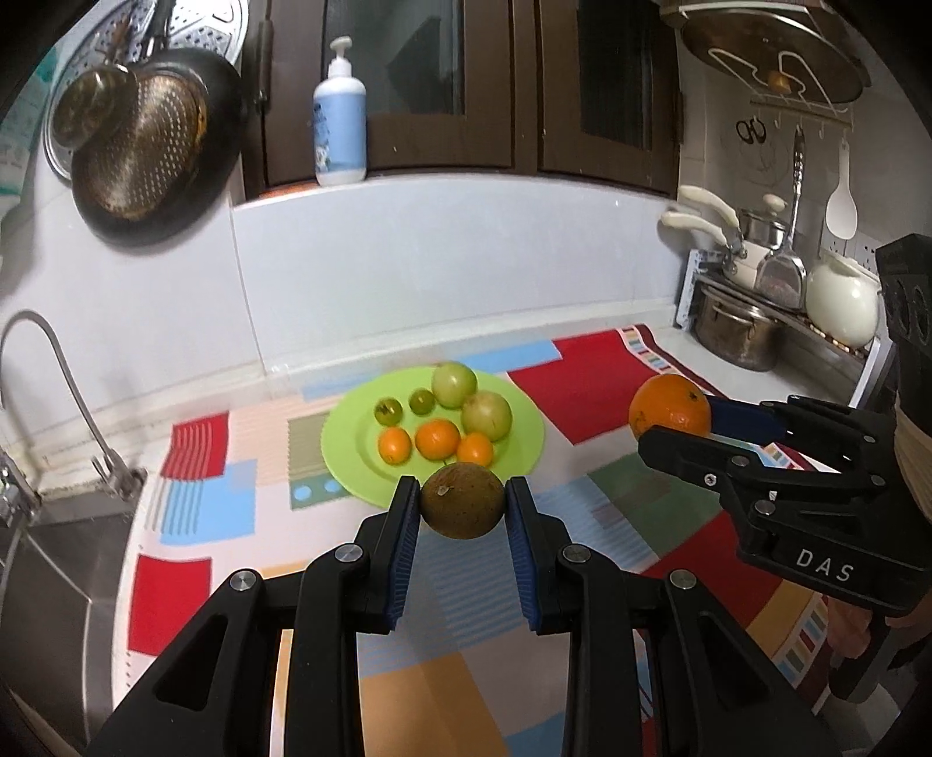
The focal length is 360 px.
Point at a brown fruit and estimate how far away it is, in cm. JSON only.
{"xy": [464, 498], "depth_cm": 10.7}
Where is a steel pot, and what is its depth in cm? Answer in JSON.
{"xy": [733, 329], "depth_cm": 47.9}
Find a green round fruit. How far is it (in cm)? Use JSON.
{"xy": [389, 413], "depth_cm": 35.8}
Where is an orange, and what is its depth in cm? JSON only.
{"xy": [668, 400], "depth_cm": 13.5}
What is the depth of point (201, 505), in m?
0.269
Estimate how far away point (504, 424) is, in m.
0.328
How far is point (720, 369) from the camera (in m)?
0.490
